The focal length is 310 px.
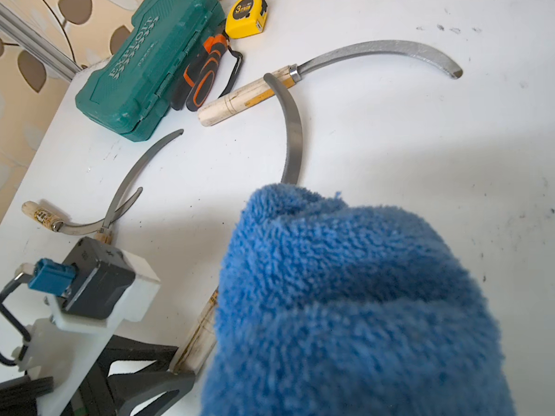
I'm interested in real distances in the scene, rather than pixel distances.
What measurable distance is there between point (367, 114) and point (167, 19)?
0.37m

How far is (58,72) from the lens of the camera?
0.76 meters

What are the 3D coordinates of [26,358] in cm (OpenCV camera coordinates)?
(-17.1, 9.5, 20.9)

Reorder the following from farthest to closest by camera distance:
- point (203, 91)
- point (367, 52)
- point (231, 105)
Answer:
point (203, 91), point (231, 105), point (367, 52)

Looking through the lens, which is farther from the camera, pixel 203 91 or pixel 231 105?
pixel 203 91

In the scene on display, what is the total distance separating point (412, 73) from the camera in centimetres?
29.3

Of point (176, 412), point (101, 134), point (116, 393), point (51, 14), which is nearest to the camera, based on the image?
point (116, 393)

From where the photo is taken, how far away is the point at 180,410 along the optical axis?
26.8cm

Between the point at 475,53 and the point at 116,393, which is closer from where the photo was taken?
the point at 116,393

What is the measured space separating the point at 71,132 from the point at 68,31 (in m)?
0.23

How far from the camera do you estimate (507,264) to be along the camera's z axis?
0.666ft

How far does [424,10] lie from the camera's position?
317 mm

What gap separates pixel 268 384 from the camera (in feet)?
0.20

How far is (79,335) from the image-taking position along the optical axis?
19.6 cm

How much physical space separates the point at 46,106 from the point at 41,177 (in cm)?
24.4

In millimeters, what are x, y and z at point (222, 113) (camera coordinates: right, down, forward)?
(-69, -110, 386)

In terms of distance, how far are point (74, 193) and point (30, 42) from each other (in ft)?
1.45

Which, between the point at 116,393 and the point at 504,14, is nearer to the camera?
the point at 116,393

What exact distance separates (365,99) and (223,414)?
0.29m

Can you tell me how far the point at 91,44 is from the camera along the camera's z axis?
0.69m

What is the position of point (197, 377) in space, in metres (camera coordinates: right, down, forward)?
(-0.070, 0.137, 0.273)

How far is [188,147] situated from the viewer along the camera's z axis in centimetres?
41.3
